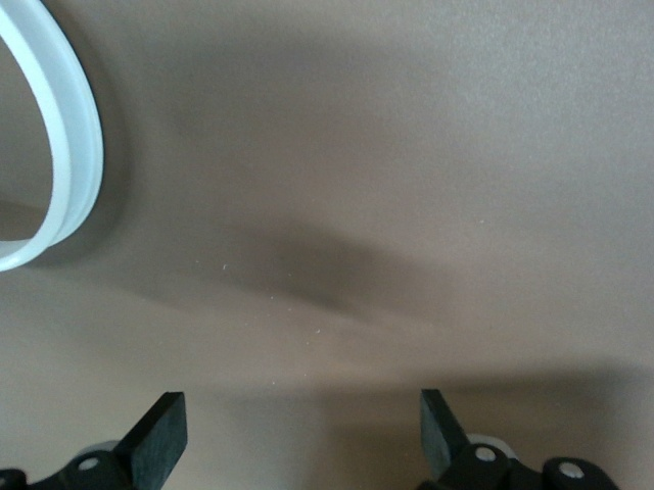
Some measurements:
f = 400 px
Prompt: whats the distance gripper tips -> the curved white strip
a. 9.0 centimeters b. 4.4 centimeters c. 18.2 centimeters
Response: c

